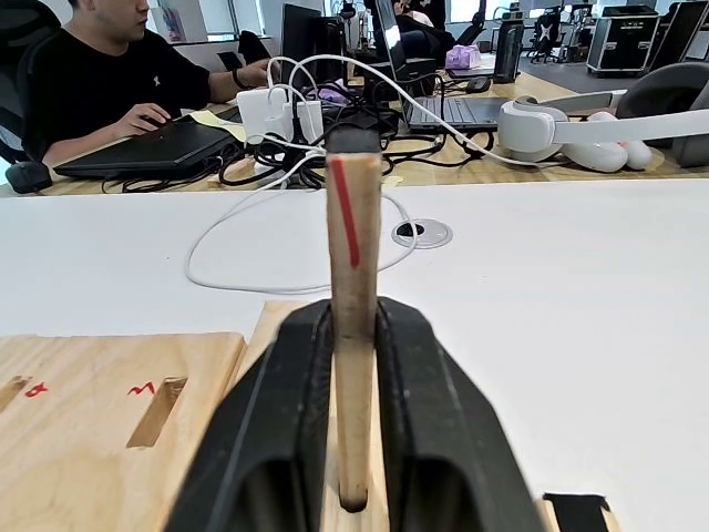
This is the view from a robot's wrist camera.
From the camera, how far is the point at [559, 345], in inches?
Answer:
Around 8.2 in.
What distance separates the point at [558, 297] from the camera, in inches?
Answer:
Around 9.5 in.
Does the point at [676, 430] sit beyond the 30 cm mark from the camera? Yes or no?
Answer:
No.
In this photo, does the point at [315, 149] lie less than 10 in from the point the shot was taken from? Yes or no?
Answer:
No.
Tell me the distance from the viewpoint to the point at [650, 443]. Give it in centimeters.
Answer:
Around 15.6 cm.
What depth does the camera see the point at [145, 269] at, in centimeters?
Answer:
Around 31.2 cm.
